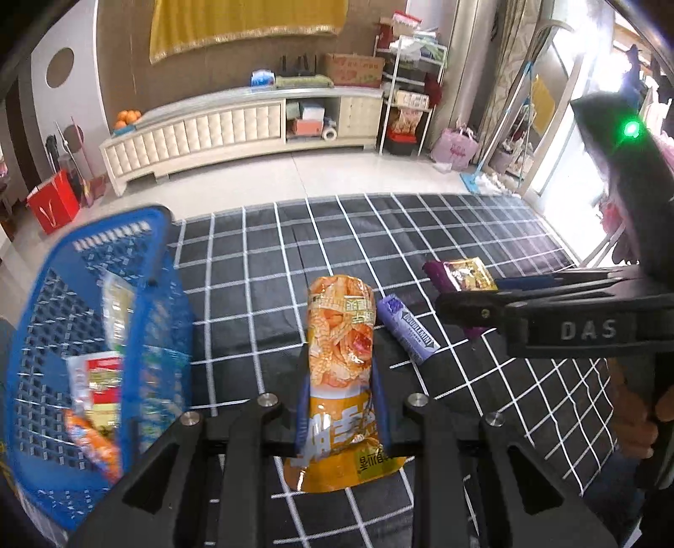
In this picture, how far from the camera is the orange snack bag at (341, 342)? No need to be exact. Roughly 10 cm from the viewpoint.
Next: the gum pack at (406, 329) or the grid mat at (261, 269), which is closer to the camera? The nearer one is the gum pack.
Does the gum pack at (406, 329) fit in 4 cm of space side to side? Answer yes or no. yes
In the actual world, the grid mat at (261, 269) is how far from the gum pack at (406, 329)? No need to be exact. roughly 19 cm
